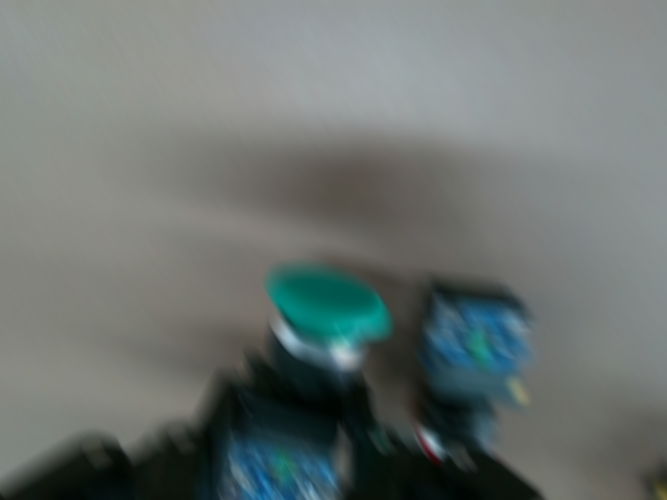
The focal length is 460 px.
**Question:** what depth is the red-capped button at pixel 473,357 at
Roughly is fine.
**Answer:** 0.17 meters

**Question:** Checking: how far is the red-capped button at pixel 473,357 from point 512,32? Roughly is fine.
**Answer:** 0.12 meters

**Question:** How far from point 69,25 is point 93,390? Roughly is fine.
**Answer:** 0.17 meters

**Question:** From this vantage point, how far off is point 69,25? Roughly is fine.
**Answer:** 0.18 meters

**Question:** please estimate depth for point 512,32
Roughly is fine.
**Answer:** 0.17 meters

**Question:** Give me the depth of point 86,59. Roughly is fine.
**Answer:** 0.18 meters

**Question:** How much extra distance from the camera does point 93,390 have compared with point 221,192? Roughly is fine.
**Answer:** 0.03 meters

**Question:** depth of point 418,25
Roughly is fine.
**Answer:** 0.17 meters

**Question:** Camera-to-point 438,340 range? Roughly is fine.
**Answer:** 0.17 meters

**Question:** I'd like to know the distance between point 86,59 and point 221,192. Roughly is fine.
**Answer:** 0.08 meters

